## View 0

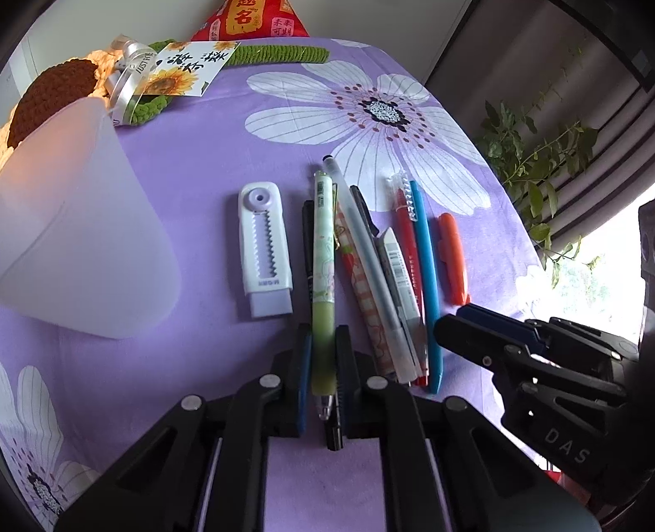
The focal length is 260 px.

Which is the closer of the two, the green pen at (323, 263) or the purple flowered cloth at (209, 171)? the green pen
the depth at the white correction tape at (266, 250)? 12.5 centimetres
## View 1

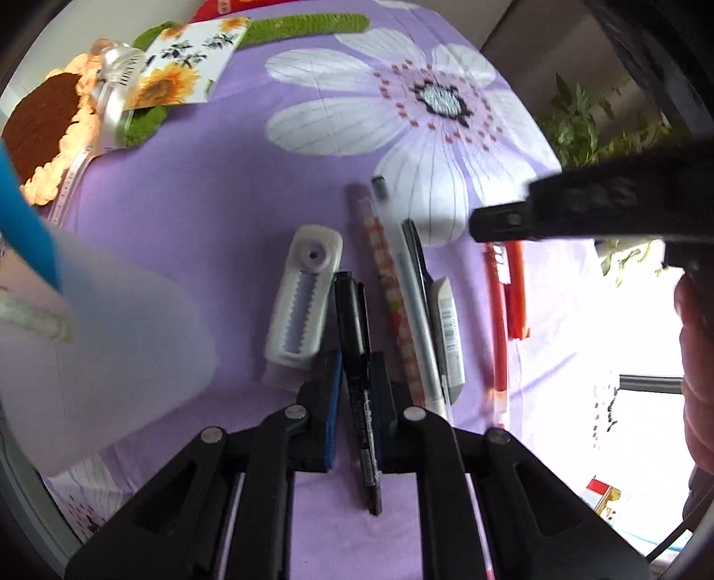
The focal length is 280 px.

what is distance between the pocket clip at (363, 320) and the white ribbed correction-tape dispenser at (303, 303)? 2.6 centimetres
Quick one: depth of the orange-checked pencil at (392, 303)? 12.1 centimetres
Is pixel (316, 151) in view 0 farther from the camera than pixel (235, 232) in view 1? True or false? true
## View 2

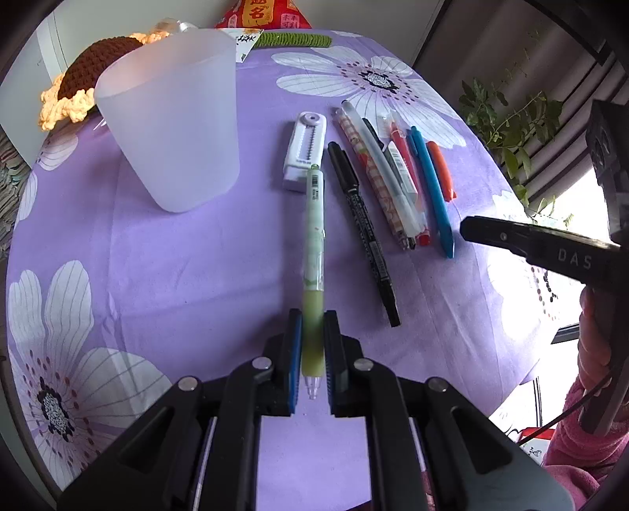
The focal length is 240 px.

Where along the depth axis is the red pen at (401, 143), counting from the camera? 19.0 centimetres
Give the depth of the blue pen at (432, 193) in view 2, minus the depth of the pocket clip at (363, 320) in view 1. 6.0 centimetres
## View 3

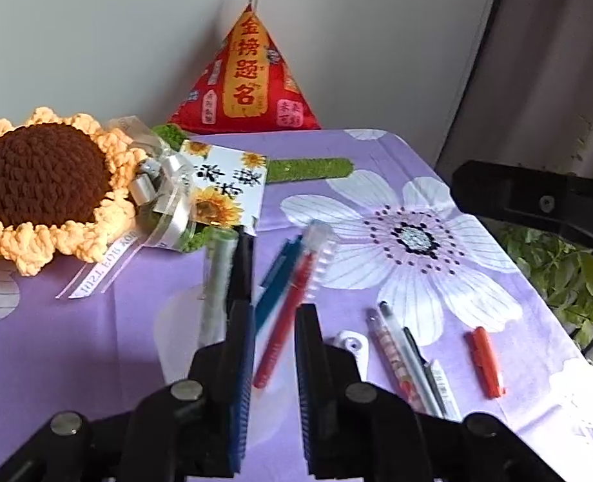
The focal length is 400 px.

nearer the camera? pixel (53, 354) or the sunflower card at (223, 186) pixel (53, 354)
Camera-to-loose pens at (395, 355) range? 28.3 centimetres
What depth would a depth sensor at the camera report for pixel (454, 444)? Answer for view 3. 7.0 centimetres
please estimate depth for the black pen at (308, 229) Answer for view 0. 14.1 centimetres
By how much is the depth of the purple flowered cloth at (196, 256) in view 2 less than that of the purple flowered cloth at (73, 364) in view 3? 10.6 centimetres
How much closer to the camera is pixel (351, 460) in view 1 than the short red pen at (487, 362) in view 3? 17.7 centimetres
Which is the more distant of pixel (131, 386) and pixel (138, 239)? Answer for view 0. pixel (138, 239)
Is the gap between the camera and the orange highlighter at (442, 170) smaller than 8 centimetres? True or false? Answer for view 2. false
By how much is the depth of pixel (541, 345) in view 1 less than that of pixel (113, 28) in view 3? 35.0 centimetres
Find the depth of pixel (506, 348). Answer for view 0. 8.8 centimetres
